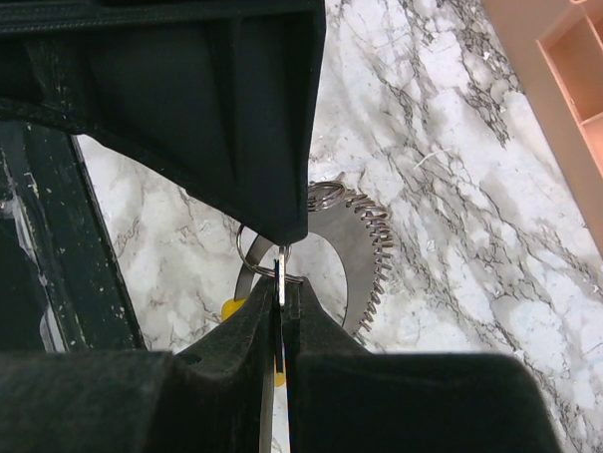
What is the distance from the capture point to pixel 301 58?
0.108m

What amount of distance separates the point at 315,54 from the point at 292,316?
0.070m

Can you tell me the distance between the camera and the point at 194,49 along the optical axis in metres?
0.100

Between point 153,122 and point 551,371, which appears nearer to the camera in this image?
point 153,122

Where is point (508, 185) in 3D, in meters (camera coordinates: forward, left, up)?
(0.361, -0.192, 0.038)

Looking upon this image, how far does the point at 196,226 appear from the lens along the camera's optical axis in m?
0.364

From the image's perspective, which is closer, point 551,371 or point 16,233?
point 551,371

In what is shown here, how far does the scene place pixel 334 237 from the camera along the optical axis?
17.6cm

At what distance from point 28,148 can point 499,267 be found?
1.506ft

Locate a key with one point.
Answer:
[281, 276]

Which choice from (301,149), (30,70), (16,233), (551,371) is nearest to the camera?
(30,70)

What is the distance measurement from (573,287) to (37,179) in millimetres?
509

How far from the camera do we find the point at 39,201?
0.371m

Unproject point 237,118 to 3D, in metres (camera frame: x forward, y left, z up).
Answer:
(0.109, 0.018, 0.030)

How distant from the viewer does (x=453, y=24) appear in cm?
38.2

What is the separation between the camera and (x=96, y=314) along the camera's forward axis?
357mm

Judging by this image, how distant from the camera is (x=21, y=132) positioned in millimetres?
380
